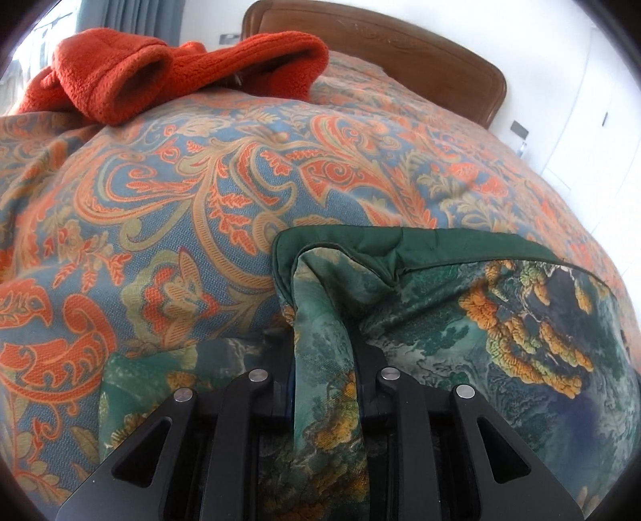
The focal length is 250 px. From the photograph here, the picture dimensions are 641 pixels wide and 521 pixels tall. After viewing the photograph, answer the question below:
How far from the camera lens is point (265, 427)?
0.07 meters

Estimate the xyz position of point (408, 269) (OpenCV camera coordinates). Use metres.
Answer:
(0.050, 0.001, 0.131)

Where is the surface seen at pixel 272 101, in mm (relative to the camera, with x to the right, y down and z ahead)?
(-55, -196, 243)

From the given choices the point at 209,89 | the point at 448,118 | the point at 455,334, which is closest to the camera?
the point at 455,334

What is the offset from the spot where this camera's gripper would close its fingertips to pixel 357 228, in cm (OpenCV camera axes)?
(2.2, -5.7, 0.7)

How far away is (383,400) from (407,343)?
0.05 metres

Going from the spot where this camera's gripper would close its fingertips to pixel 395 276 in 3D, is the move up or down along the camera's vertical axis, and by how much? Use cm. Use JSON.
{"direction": "up", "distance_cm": 3.0}

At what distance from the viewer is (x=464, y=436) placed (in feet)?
0.16

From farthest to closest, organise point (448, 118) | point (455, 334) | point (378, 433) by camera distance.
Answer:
point (448, 118) → point (455, 334) → point (378, 433)

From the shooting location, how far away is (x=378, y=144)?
214 millimetres

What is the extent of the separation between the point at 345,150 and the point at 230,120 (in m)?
0.11

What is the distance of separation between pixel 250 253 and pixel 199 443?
0.285ft

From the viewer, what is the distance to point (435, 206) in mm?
188

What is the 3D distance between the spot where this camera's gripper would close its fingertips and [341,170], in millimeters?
111

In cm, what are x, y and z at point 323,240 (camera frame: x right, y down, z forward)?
(0.2, -1.3, 12.6)

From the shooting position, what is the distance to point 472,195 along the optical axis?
0.689 ft

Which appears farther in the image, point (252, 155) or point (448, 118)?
point (448, 118)

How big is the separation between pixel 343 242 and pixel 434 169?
161 millimetres

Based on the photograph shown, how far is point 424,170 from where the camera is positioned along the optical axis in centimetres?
21.1

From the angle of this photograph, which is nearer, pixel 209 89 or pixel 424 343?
pixel 424 343

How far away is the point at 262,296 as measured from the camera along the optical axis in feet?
0.39

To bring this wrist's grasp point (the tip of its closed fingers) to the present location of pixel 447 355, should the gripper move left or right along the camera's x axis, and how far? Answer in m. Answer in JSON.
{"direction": "right", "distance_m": 0.063}

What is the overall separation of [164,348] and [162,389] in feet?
0.08

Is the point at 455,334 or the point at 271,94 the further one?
the point at 271,94

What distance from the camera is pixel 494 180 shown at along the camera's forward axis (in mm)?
258

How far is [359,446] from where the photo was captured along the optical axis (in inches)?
2.51
